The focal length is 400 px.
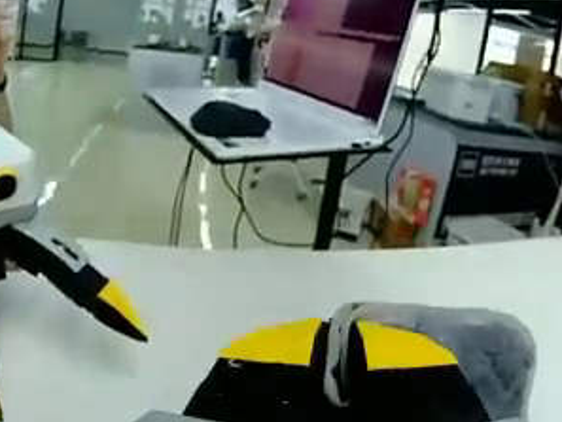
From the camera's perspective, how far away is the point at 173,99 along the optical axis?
0.622 m

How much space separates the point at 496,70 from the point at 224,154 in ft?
8.779

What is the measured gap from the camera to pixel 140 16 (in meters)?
4.951

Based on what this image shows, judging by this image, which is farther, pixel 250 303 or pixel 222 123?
pixel 222 123

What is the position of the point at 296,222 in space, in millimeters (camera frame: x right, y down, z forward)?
(88, 67, 2351)

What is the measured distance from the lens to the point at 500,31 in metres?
3.297

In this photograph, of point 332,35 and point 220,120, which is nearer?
point 220,120

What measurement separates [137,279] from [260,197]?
7.260 ft

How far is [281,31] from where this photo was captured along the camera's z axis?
719 millimetres

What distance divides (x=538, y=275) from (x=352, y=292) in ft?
0.973

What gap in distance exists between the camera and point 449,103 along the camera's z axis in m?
1.888

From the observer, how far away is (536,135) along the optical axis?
1913 mm

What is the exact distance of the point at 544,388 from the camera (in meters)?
0.289

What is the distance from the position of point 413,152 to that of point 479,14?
2654 mm

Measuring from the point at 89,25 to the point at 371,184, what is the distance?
189.16 inches

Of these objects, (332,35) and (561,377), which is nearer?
(561,377)

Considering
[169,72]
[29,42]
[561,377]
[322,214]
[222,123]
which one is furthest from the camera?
[29,42]

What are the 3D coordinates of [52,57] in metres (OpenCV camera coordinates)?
(-3.504, -2.086, 4.981)

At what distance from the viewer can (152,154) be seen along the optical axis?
3124mm

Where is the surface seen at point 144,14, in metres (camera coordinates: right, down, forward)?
(-2.009, -2.671, 4.950)

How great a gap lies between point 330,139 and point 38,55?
6207 millimetres

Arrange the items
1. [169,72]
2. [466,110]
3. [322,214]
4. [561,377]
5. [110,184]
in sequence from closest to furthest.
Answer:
[561,377]
[322,214]
[466,110]
[110,184]
[169,72]

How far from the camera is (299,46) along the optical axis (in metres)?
0.671
